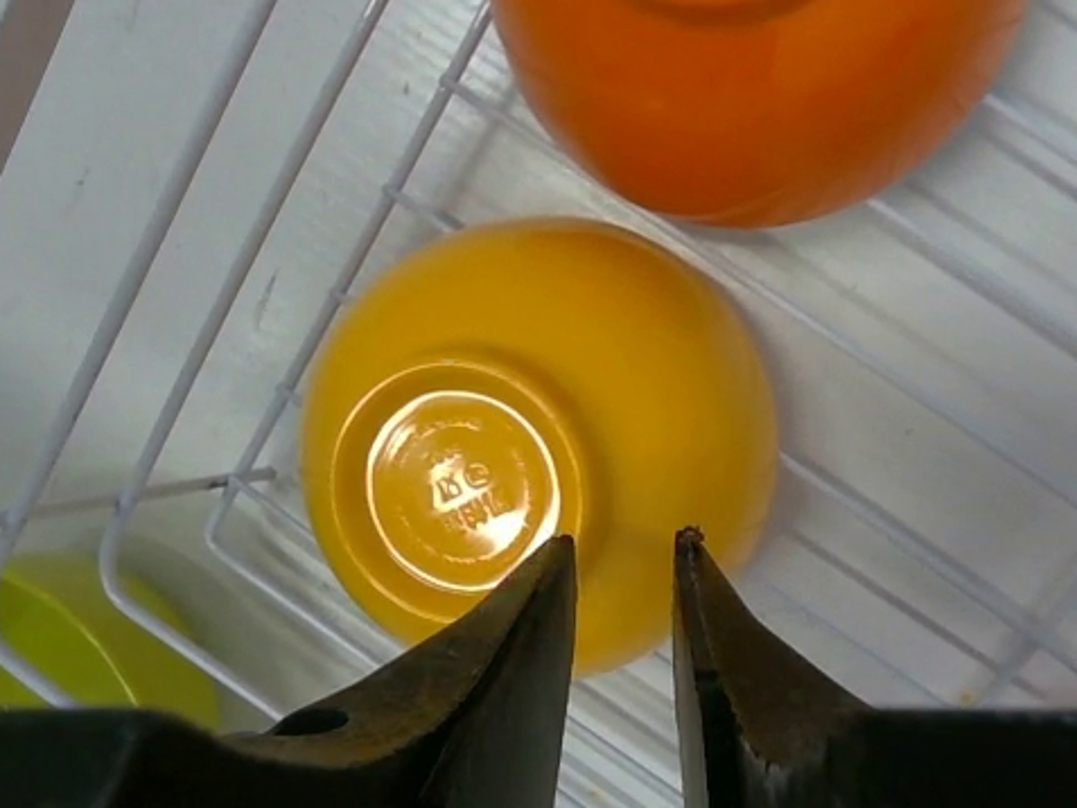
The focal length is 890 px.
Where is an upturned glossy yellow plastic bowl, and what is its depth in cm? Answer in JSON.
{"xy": [477, 457], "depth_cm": 16.4}
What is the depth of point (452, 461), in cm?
16.5
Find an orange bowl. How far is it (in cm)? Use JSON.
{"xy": [759, 48], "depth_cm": 15.3}
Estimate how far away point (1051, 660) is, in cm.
23.2
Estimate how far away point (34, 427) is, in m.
0.269
